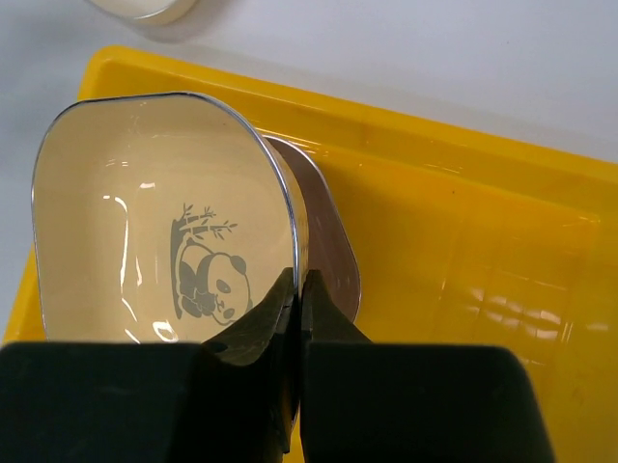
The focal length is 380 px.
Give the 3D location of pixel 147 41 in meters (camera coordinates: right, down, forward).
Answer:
(-0.139, -0.153, 0.307)

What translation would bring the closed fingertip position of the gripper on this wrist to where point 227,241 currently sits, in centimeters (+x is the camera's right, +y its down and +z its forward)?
(-3.4, -1.3, 1.8)

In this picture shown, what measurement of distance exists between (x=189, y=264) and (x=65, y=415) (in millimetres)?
149

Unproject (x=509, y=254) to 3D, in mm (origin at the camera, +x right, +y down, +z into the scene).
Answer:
(135, 18, 265)

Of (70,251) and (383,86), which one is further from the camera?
(383,86)

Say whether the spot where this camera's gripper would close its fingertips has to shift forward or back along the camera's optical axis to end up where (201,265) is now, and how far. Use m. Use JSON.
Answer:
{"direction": "forward", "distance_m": 0.023}

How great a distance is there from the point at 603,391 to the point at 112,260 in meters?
0.310

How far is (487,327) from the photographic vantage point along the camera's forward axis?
0.264m

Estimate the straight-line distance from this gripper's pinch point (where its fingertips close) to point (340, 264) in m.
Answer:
0.061

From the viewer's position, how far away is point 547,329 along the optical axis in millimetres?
259

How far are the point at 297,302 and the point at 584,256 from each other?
0.243 metres

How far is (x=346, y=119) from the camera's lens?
0.226 metres

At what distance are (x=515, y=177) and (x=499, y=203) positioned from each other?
0.104 feet

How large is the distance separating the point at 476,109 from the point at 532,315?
0.152 meters

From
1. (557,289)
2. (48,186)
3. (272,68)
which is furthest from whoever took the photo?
(272,68)

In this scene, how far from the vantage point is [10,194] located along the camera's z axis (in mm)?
312

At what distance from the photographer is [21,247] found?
0.308 meters

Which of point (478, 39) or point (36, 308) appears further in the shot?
point (478, 39)

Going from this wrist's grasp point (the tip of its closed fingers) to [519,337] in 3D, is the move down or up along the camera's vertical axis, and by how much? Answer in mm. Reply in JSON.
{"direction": "down", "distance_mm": 56}

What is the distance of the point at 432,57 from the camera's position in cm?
28.0

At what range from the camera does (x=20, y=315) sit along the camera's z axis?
23.9 cm

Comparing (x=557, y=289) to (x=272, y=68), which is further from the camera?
(x=272, y=68)

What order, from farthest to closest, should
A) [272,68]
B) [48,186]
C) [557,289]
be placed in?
[272,68], [557,289], [48,186]

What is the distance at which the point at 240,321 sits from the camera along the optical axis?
91 millimetres

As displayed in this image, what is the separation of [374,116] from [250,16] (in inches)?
6.08

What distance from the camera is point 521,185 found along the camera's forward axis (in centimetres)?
24.8

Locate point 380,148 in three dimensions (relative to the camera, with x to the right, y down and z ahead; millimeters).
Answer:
(43, -55, 257)
